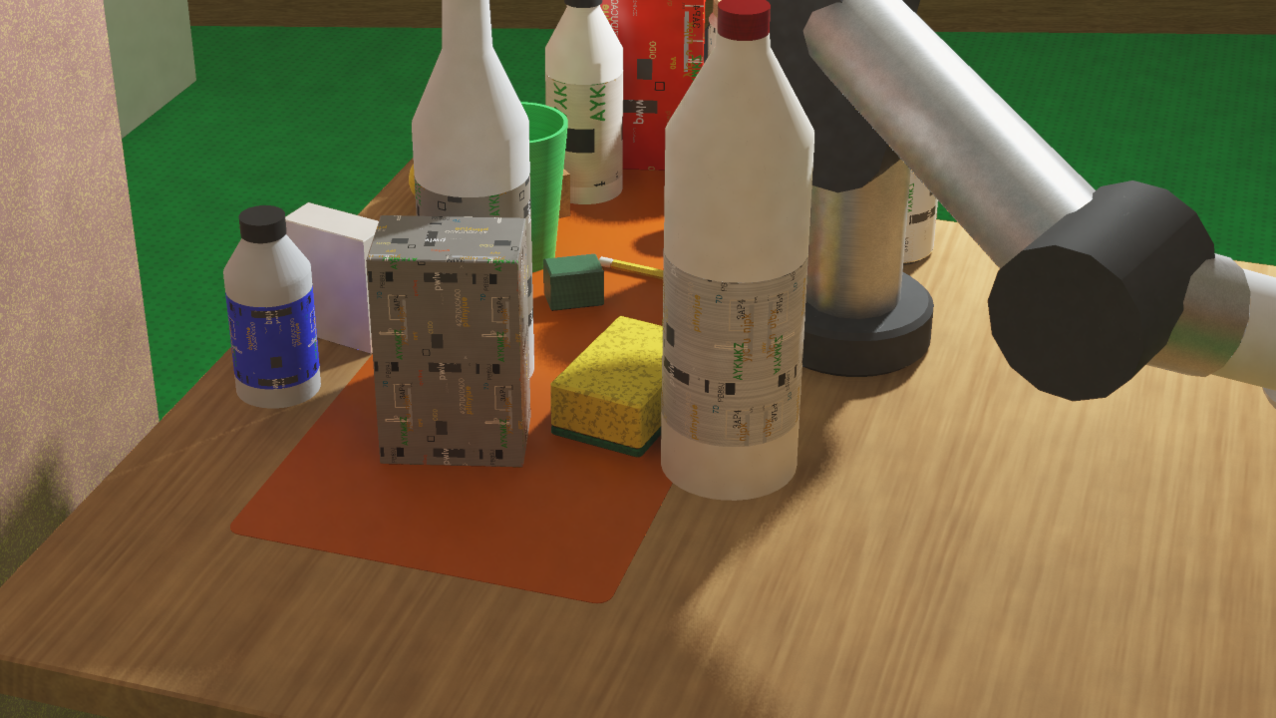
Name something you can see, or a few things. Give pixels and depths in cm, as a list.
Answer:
- box (450, 340): 126.4 cm

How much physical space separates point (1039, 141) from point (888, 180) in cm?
21.8

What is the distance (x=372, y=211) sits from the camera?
163.0 centimetres

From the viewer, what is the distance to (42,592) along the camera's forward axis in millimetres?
1194

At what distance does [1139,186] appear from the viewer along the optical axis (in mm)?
1096

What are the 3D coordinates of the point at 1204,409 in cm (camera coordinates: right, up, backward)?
(38.4, -3.4, -137.8)

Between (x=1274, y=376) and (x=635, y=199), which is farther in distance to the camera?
(x=635, y=199)

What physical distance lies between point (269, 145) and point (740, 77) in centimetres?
276.9

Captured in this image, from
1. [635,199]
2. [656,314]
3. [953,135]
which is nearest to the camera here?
[953,135]

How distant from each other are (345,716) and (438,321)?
27.0 cm

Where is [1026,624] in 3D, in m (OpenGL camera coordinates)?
(0.224, -0.153, -1.173)

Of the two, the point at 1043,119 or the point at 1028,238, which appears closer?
the point at 1028,238

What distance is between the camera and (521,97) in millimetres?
4018

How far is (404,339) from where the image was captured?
4.151 ft

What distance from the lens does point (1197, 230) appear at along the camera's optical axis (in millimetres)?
1084

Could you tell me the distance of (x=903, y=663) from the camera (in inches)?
44.97

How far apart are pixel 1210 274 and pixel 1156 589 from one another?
22.0 centimetres

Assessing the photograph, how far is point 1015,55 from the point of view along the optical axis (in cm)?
422.2
